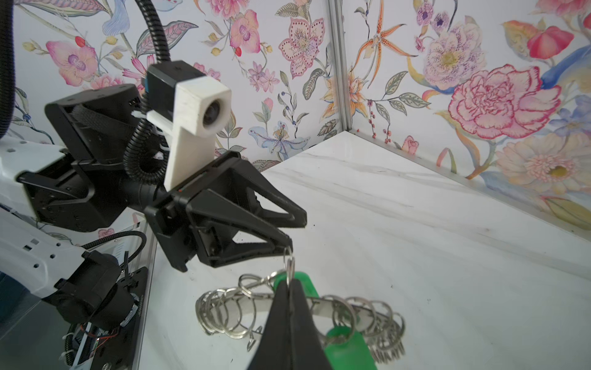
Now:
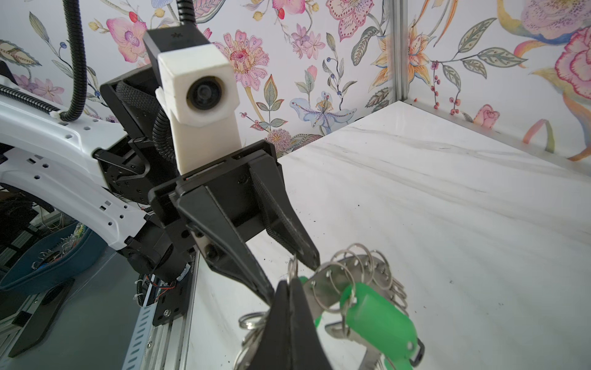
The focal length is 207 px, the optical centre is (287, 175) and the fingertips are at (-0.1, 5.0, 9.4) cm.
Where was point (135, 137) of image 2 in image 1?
[81, 159]
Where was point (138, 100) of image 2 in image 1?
[100, 123]
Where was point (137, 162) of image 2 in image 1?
[76, 184]
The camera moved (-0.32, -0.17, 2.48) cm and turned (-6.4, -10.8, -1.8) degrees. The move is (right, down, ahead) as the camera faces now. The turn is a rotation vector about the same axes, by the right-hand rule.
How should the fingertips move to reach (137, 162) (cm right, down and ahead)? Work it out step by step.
Match in image 1: (76, 184)
Lens distortion: small
Without the rotation = (76, 184) rotated by (6.4, 10.8, 1.8) degrees = (143, 156)
Parallax in x = 143 - 137 = 6 px, too small to triangulate
Depth by eye ~ 22.4 cm
Right of the camera = (x - centre x) * depth / focal length = (137 - 287) * 22.4 / 207 = -16.2 cm
Down from the camera = (y - centre y) * depth / focal length = (162 - 175) * 22.4 / 207 = -1.4 cm
Offset = (right, down, depth) - fingertips = (-16.2, -1.4, 22.4) - (-0.1, 5.0, 9.4) = (-16.1, -6.4, 13.0) cm
Between the fingers? no
